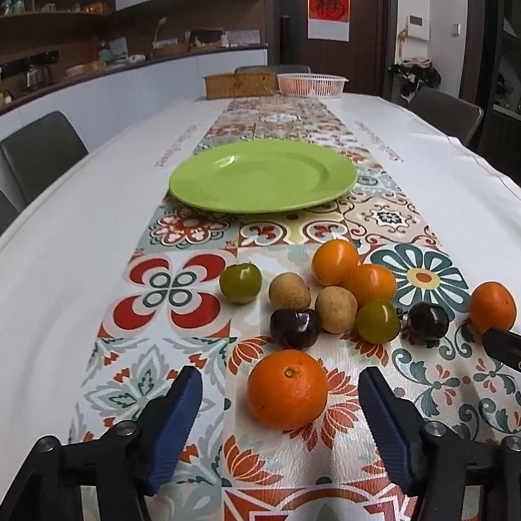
> So to get the round orange fruit near column 287, row 390 to the empty round green plastic plate near column 262, row 176, are we moving it closer to the camera or farther from the camera?
farther
> Does the round orange fruit near column 287, row 390 exceed the width that fits between gripper fingers opened to 1.6 cm? (yes/no)
yes
> Picture-wise, does getting the empty round green plastic plate near column 262, row 176 to the round orange fruit near column 287, row 390 require moving it down or up?
down
